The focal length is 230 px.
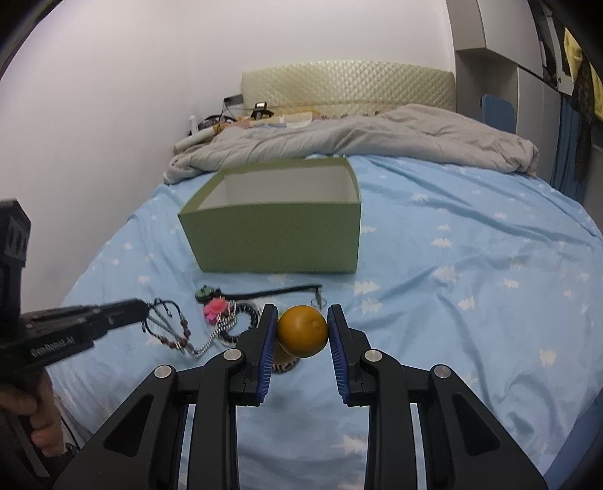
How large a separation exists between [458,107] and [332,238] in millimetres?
2009

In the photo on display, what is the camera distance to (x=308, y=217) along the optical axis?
0.27 metres

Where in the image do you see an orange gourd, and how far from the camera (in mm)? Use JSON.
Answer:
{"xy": [302, 330], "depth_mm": 103}

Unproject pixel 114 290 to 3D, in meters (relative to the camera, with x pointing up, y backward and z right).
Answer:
(-0.073, -0.324, -0.342)

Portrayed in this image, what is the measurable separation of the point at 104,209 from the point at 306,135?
40.21 inches

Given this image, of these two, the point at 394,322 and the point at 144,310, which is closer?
the point at 144,310

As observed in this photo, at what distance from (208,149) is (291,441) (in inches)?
35.20

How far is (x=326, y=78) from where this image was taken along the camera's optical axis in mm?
1372

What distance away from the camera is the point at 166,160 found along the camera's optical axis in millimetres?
1298

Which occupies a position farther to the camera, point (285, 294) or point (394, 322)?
point (285, 294)

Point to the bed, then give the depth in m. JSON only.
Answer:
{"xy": [471, 264], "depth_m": 0.281}

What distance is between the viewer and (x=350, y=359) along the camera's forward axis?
0.07 meters

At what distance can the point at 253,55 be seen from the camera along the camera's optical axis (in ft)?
4.35

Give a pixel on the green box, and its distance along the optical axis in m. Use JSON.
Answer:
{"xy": [275, 241], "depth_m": 0.292}

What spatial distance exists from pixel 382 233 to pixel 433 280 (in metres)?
0.13

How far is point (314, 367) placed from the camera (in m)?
0.20

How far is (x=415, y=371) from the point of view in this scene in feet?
0.22

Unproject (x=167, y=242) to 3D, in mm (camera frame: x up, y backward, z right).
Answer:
(18, -426, -275)

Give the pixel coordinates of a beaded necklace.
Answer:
(173, 332)

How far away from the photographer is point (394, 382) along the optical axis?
0.201 feet

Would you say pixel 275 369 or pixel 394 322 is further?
pixel 394 322
